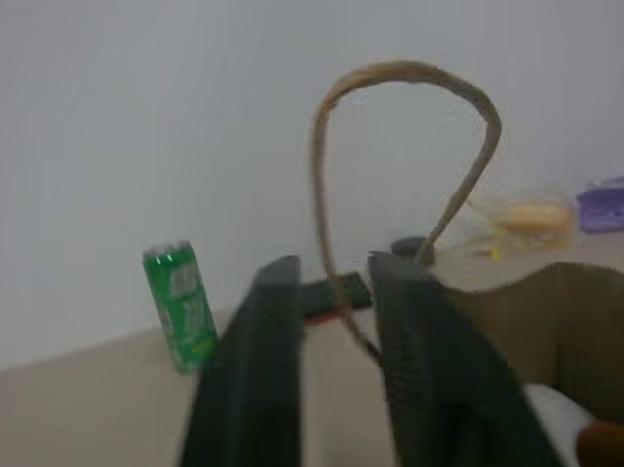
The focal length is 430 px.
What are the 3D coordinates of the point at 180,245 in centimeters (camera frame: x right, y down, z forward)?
(-14.4, 1.2, 46.9)

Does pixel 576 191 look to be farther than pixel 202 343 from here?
Yes

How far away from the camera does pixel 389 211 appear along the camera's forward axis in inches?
25.90

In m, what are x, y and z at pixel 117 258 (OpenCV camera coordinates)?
(-0.269, 0.034, 0.588)

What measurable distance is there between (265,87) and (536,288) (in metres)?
0.47

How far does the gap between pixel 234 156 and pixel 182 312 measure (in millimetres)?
246

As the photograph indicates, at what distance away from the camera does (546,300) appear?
0.730 feet

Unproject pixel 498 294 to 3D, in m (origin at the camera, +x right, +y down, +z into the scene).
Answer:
(0.095, 0.031, 0.220)

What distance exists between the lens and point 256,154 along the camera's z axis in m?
0.61

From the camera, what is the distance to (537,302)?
0.731 ft

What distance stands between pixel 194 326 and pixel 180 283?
0.160ft

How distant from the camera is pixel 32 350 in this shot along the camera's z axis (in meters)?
0.58

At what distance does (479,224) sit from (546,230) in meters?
0.10

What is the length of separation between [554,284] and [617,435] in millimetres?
79

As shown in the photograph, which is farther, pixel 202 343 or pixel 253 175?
pixel 253 175

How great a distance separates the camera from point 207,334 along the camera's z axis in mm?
468

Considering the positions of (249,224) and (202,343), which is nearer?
(202,343)

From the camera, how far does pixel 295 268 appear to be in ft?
0.31

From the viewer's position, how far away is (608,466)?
0.16 metres

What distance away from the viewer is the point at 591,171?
72.5 centimetres

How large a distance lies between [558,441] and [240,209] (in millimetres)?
503
